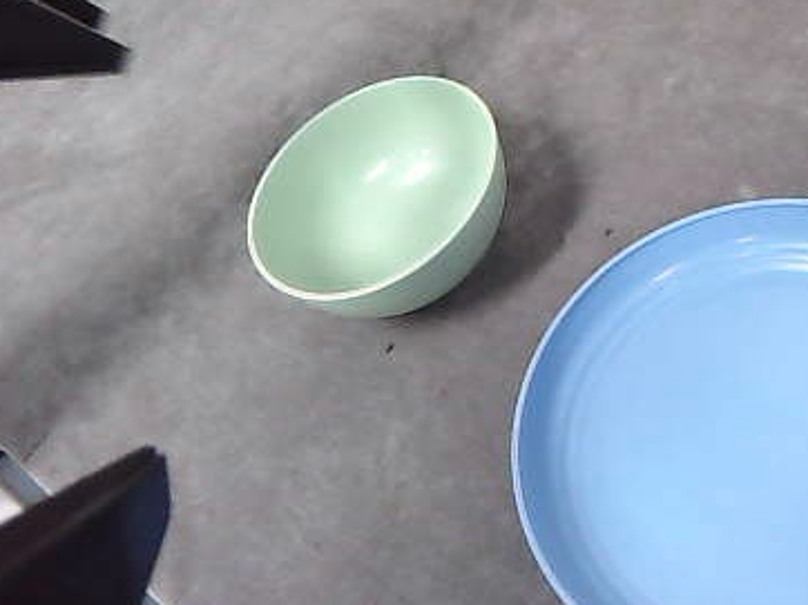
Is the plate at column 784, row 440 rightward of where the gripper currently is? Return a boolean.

True

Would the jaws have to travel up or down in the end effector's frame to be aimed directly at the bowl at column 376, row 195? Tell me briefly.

Move down.

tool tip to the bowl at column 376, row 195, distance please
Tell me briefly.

It measures 444 millimeters.

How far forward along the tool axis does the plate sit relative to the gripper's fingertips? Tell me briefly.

232 millimeters in the pointing direction.

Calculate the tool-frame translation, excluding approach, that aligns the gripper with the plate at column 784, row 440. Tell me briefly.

You'd move 95 millimeters right and 144 millimeters down.

